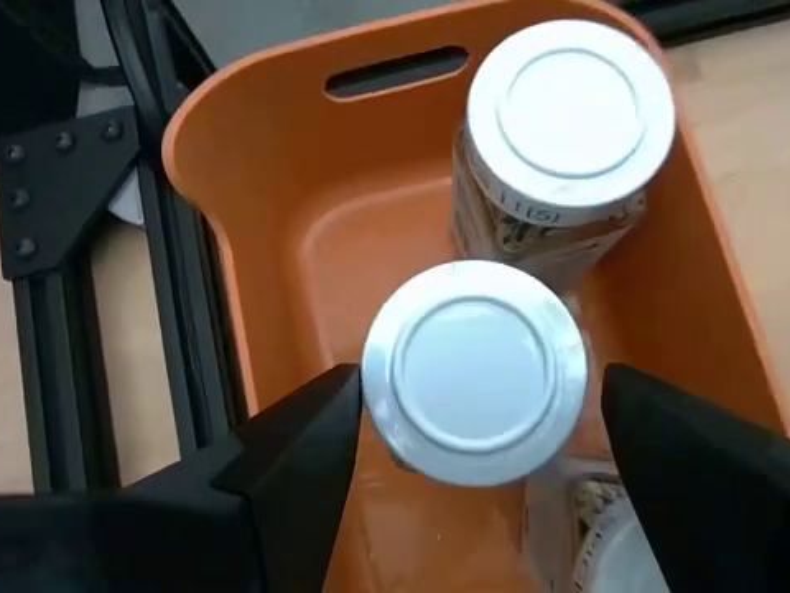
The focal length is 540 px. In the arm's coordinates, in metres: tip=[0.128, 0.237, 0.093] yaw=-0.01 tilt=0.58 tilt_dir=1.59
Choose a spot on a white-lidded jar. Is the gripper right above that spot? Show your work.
White-lidded jar: at (473, 371)
Where the gripper would land: (478, 394)
Error right in the picture ≈ -0.001 m
Error up in the picture ≈ 0.004 m
Picture right, in the arm's axes = (cos(yaw), sin(yaw)) = (cos(-0.01), sin(-0.01)) = (1.000, -0.010)
Picture up, in the arm's axes = (-sin(yaw), cos(yaw)) = (0.010, 1.000)
Move = error right * picture right + error up * picture up = -0.001 * (1.000, -0.010) + 0.004 * (0.010, 1.000) = (-0.001, 0.004) m
Goal = tip + move = (0.128, 0.237) + (-0.001, 0.004) = (0.127, 0.241) m
Distance to move = sqrt((-0.001)^2 + 0.004^2) = 0.004 m
Lined up (within 0.02 m)? 0.004 < 0.02, so yes
